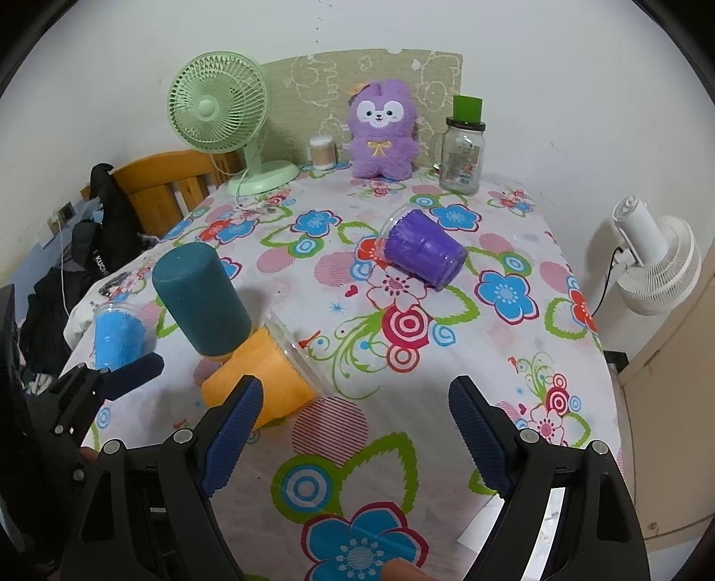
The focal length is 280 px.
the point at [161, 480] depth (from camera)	4.7 cm.
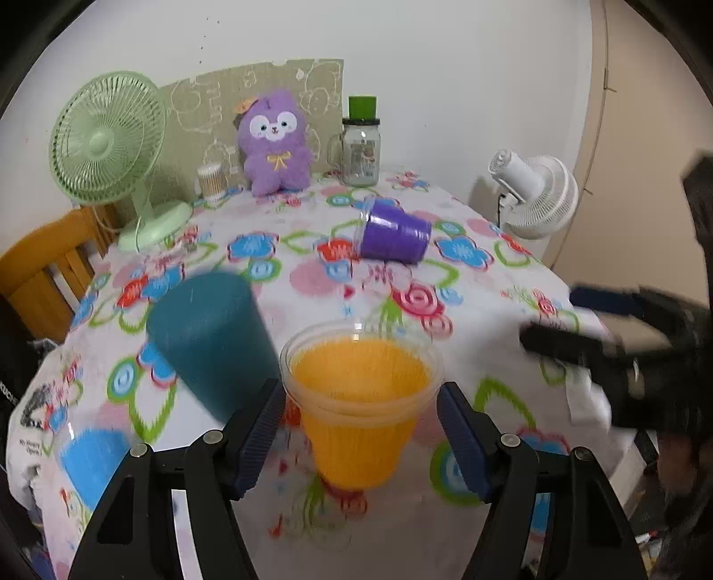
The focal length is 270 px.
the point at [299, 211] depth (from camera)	42.0 cm.
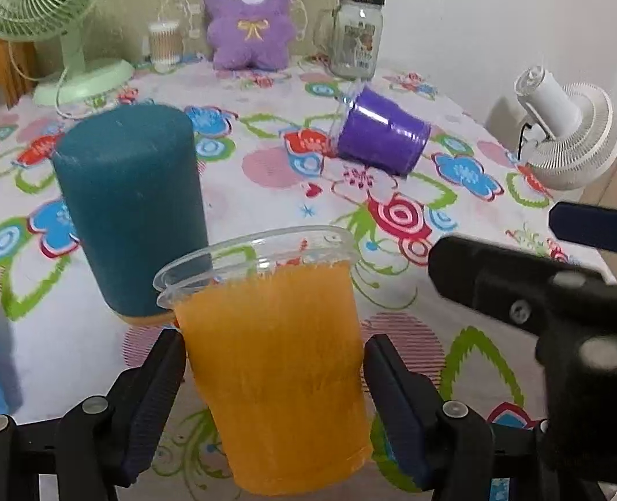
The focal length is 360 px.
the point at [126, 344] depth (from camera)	16.9 cm.
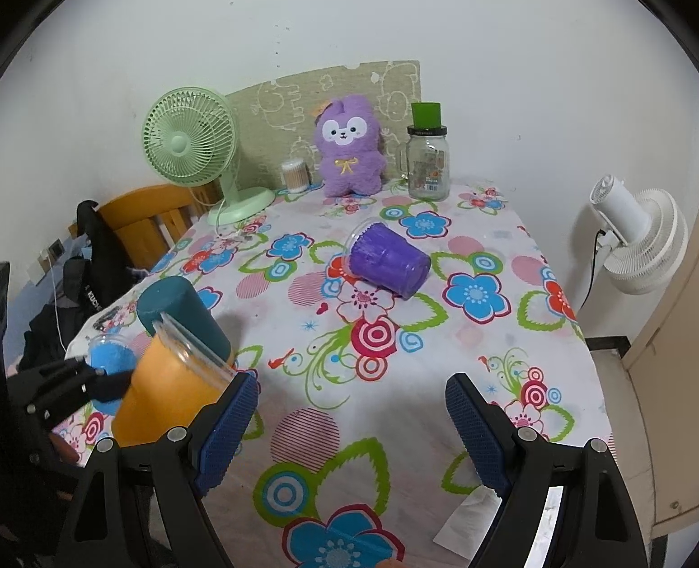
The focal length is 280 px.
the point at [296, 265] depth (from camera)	38.6 cm.
